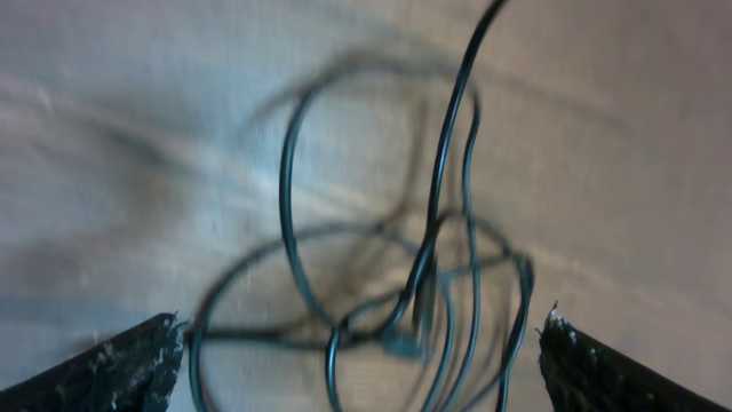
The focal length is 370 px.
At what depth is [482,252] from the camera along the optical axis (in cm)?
23.0

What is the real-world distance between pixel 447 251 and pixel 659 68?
10.18 inches

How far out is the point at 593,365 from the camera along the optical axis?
0.247 ft

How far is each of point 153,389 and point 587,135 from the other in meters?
0.295

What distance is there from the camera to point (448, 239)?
0.218 metres

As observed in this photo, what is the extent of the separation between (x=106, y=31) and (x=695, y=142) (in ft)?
1.493

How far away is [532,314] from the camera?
0.256 meters

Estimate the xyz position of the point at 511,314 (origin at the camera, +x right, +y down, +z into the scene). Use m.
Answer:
(0.096, 0.072, 0.247)

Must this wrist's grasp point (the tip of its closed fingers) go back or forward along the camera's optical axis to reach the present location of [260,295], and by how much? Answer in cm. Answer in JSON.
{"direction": "forward", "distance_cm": 7.5}

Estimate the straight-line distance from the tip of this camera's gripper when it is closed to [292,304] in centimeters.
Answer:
9.0

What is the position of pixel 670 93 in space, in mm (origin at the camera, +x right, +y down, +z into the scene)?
(263, -98, 319)

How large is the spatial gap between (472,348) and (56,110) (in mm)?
239

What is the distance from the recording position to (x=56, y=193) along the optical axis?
133 millimetres

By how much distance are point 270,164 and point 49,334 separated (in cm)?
10.4

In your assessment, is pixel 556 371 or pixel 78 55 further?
pixel 78 55

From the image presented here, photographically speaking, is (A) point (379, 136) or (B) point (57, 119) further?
(A) point (379, 136)

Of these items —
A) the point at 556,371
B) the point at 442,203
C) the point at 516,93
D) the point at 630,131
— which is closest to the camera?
the point at 556,371

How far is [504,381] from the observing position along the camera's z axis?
249 millimetres

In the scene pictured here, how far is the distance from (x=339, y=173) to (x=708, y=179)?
39.1 cm

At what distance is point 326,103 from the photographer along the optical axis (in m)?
0.178

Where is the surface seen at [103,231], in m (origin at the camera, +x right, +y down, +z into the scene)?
(-0.101, 0.010, 0.141)

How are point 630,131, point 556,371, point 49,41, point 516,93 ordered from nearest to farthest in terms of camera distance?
point 556,371
point 49,41
point 516,93
point 630,131

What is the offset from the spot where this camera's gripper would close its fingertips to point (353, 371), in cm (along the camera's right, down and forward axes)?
(-0.6, 5.3, 10.0)

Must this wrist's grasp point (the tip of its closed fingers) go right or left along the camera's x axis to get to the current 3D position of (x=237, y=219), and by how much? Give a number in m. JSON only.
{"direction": "left", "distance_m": 0.056}

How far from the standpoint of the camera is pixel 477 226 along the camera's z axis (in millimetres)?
227

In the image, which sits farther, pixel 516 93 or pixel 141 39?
pixel 516 93

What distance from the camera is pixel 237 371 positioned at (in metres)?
0.167
